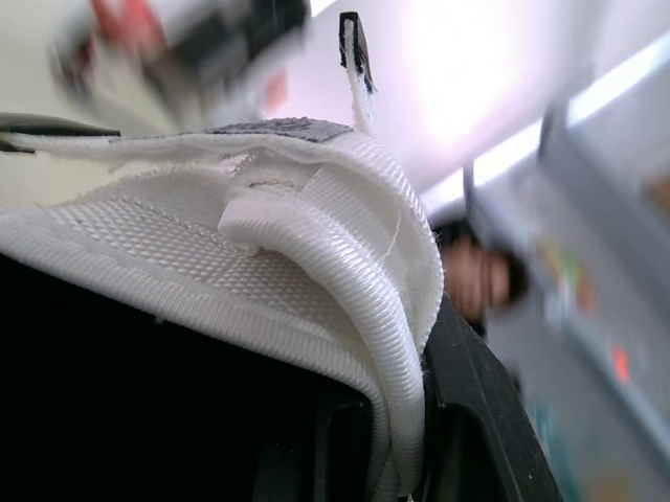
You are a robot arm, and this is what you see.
Prompt: At what distance from the camera does the spot at (230,237) appear in centimeters? Number only.
Response: 6.1

Prompt: The spot at (355,184) or the spot at (132,38), which one's closer?
Response: spot at (355,184)

Prompt: How much is the distance from the spot at (434,366) to the spot at (230,237) in centimeters? Number only.
Response: 3.5

Prompt: depth of the spot at (28,214)
(in centimeters) Number only.
Response: 6.0

Prompt: What depth would a depth sensor at the camera report for the spot at (478,339) in centimeters? Number only.
Response: 6.6

Prompt: Does the spot at (374,311) lie beyond 11 centimetres of the camera?
Response: No

Prompt: How far back from the lens is the spot at (434,366) in centimeters? Number only.
Response: 6.0

